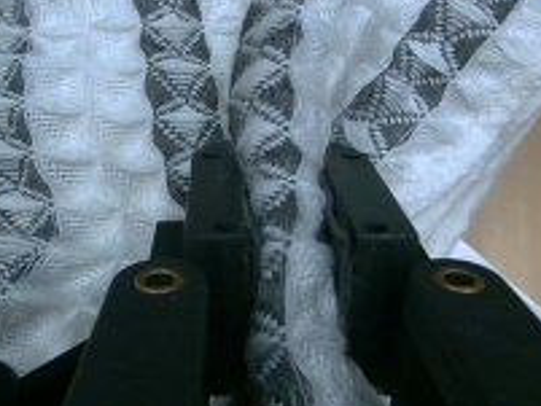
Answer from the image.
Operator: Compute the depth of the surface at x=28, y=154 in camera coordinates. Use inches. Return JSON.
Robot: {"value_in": 3.9}
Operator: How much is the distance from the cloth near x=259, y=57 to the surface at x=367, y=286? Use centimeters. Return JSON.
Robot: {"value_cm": 4.4}
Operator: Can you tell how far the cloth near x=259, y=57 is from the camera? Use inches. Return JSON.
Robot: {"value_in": 3.9}
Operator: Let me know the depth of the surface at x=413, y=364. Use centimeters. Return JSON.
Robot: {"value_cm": 7.5}
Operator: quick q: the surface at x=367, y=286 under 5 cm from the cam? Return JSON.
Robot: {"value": false}
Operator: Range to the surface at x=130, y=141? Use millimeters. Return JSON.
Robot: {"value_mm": 102}
